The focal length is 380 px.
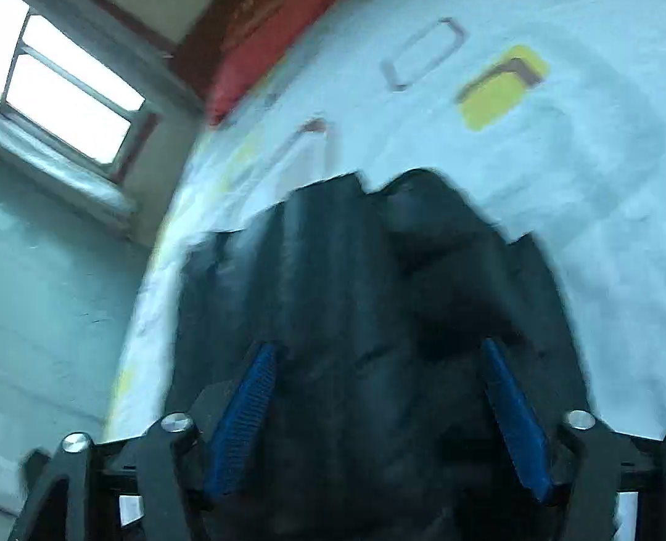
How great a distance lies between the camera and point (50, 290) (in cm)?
199.9

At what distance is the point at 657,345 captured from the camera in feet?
0.351

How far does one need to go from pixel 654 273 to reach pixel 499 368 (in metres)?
0.098

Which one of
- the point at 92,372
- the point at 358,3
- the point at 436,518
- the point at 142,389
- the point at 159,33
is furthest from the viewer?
the point at 92,372

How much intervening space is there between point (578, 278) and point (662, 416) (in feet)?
0.249

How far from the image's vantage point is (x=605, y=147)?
15.7cm

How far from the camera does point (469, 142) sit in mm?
249

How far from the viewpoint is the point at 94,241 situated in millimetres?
2402

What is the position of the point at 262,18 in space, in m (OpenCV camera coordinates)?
(-0.279, -0.889, 1.132)

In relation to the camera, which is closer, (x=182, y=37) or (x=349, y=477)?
(x=349, y=477)

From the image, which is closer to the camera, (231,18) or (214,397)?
(214,397)

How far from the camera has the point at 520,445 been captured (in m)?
0.072

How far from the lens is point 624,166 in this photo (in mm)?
145

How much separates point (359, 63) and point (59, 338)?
2.379 m

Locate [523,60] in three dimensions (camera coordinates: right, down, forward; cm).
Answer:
(14.7, -16.5, 23.9)

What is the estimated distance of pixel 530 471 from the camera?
64mm

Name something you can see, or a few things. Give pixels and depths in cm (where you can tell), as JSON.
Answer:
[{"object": "pillow", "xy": [286, 21], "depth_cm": 107.2}, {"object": "black jacket", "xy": [373, 330]}]

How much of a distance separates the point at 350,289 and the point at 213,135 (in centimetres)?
133.5
